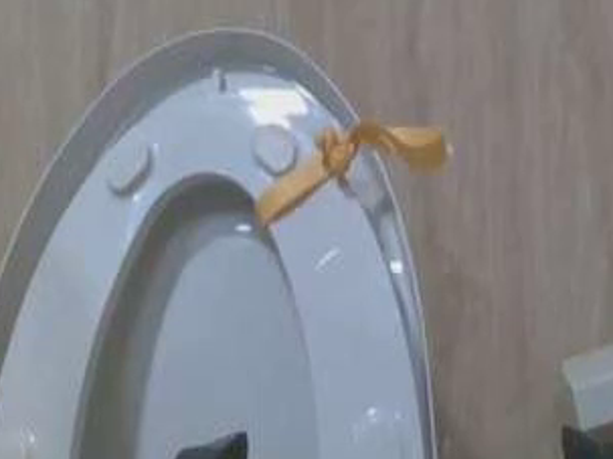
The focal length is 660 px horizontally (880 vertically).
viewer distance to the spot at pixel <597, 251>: 74.5 centimeters.
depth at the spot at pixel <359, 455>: 46.3 centimeters.
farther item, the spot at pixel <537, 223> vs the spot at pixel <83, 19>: The spot at pixel <83, 19>.
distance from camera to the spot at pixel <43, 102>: 89.4 centimeters.
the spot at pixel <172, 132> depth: 58.5 centimeters.
